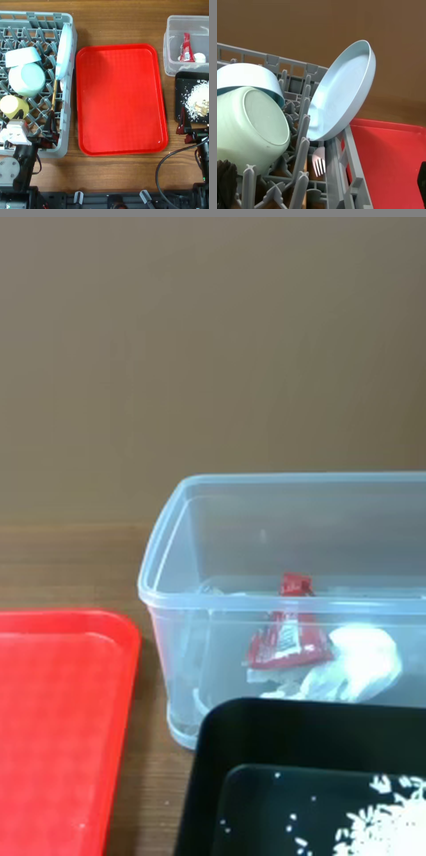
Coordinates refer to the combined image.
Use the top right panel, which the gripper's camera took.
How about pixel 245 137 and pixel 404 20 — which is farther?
pixel 404 20

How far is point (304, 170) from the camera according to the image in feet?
0.85

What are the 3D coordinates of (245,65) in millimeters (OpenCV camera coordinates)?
(-111, -57, 279)

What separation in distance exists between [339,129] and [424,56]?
52.1cm

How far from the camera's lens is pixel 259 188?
256 mm

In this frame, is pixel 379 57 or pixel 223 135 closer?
pixel 223 135

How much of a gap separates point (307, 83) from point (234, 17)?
0.28m

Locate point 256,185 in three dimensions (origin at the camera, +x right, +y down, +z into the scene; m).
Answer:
(-0.088, 0.110, 0.258)

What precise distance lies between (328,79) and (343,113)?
0.548ft

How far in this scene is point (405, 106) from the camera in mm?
632

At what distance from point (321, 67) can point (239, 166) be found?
306 millimetres

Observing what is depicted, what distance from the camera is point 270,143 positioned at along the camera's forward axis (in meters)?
0.22

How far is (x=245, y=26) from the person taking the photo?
53.0 centimetres

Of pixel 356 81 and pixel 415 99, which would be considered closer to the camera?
pixel 356 81

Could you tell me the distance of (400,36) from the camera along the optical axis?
576 mm

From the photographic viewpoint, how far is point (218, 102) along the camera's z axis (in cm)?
21.8

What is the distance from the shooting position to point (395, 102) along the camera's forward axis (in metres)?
0.65
